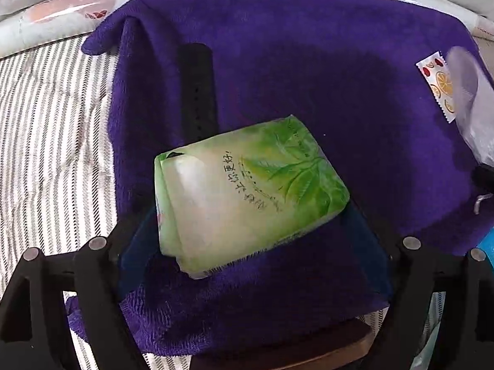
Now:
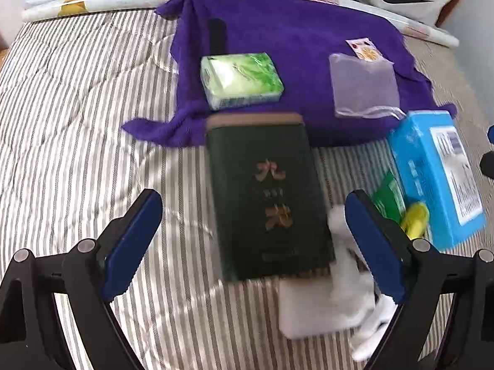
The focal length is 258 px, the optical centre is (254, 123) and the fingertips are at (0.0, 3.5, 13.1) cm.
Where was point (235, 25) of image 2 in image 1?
[229, 52]
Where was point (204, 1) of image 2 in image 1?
[167, 11]
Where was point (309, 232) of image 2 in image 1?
out of view
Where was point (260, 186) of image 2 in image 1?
out of view
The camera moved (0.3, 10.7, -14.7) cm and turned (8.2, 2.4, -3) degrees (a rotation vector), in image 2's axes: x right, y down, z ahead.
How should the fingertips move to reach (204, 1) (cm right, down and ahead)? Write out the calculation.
Same point in image 1: (167, 11)
Lens distortion: too large to triangulate
Depth ≈ 30.5 cm
Right of the camera ≈ -6.5 cm
Down from the camera ≈ -15.9 cm
From the fingertips = (right, down, depth) − fingertips = (-6.5, -15.9, 30.5) − (0.0, 3.5, 13.1) = (-6.5, -19.4, 17.4) cm
If I closed now, would that point be between the fingertips? no
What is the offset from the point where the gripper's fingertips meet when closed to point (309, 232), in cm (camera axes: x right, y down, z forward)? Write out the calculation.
Same point in image 1: out of view, so can't triangulate
Depth ≈ 15.7 cm
Right of the camera ≈ 3.6 cm
Down from the camera ≈ 7.3 cm
From the fingertips = (right, down, depth) − fingertips = (3.6, 7.3, 15.7) − (0.0, 3.5, 13.1) = (3.6, 3.8, 2.6) cm
If I closed now, would that point be between the fingertips? no
